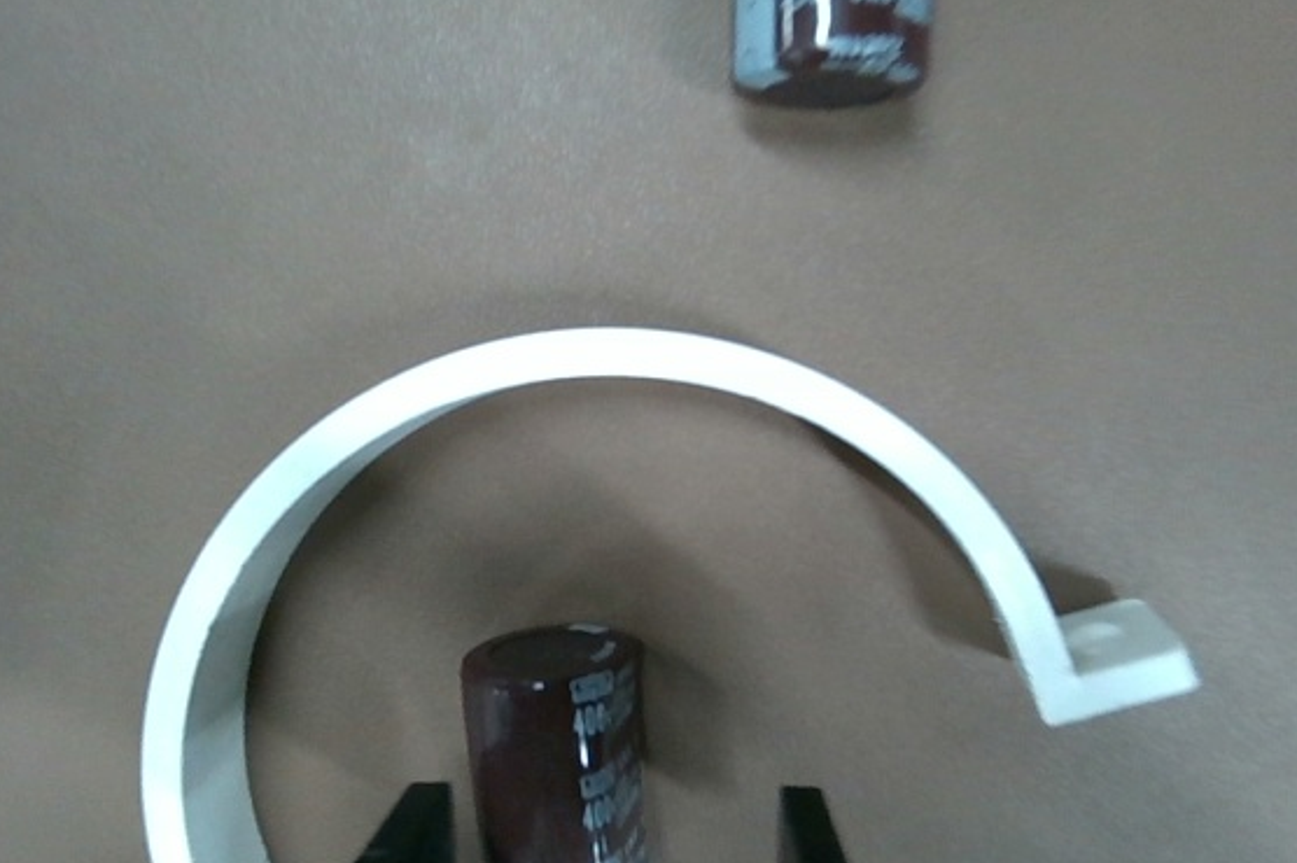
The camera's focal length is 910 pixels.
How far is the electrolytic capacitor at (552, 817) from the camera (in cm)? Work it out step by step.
Real size ~ 2.9 cm
Endpoints: (479, 820), (645, 814)
Size in pixels = sqrt((645 - 479)**2 + (820 - 814)**2) = 166 px
Distance = focal length * real size / size in pixels = 910 * 2.9 / 166 = 15.9 cm
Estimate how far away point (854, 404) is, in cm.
13.8
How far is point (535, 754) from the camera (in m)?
0.147
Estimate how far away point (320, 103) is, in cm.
15.1
